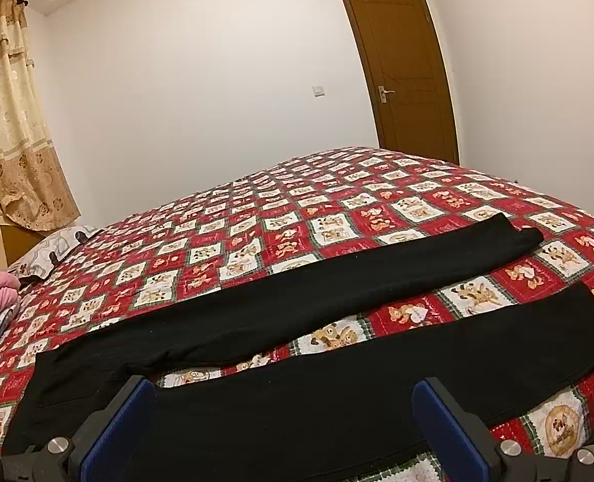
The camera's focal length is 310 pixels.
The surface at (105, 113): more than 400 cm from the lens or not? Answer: no
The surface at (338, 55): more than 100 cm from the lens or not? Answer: yes
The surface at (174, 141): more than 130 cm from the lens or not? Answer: yes
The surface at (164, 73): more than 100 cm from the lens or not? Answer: yes
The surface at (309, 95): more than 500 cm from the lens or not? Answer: no
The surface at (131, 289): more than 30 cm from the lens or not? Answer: yes
